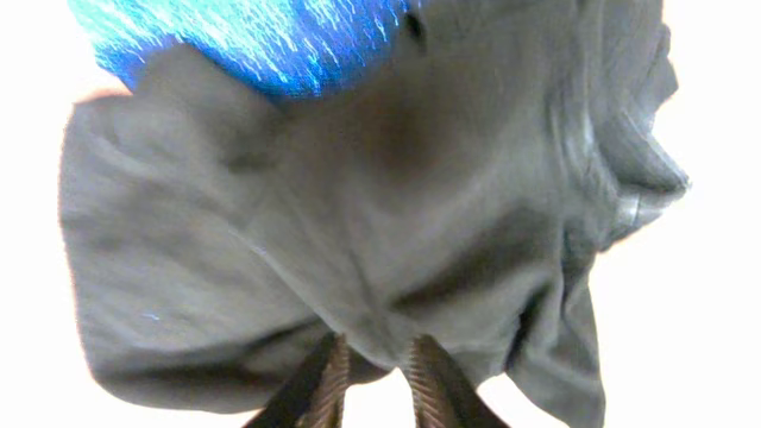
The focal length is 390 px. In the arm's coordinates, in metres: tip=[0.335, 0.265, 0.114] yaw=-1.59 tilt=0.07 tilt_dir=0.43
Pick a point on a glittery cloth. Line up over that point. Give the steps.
Glittery cloth: pixel (297, 46)
Where the gripper would land: (383, 229)
Offset right in the image ~ -0.033 m
Offset up in the image ~ 0.073 m
Image right, in the arm's axes = (cos(yaw), sin(yaw)) = (cos(-1.59), sin(-1.59)) = (-0.019, -1.000)
Image up, in the arm's axes = (-sin(yaw), cos(yaw)) = (1.000, -0.019)
Move = offset right * image right + offset up * image up = -0.033 * (-0.019, -1.000) + 0.073 * (1.000, -0.019) = (0.074, 0.032) m
Goal = tip + move = (0.335, 0.265) + (0.074, 0.032) = (0.409, 0.297) m
Length of the move = sqrt(0.074**2 + 0.032**2) = 0.081 m
Lined up to begin with (within 0.02 m)? 0.081 >= 0.02, so no
